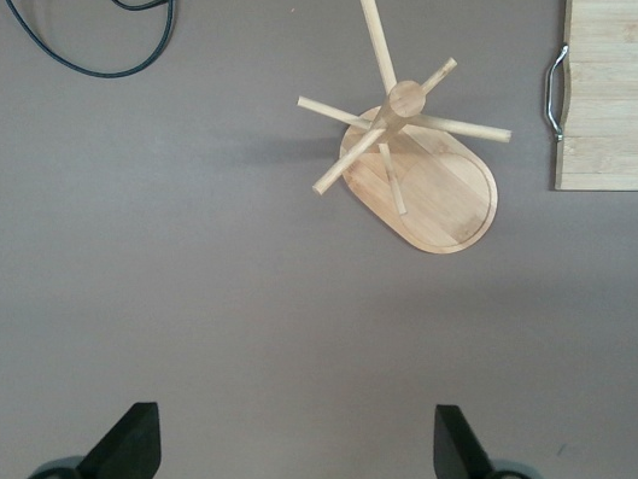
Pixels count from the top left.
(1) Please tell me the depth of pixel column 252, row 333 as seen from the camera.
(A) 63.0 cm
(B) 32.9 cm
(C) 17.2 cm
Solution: A
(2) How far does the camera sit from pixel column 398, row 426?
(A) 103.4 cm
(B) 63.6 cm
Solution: B
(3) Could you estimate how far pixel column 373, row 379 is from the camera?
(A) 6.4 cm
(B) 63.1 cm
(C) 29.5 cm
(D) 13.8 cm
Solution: B
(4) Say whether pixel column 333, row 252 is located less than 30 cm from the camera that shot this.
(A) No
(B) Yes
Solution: A
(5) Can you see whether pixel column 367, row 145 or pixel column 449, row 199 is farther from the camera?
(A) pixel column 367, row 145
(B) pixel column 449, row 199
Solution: B
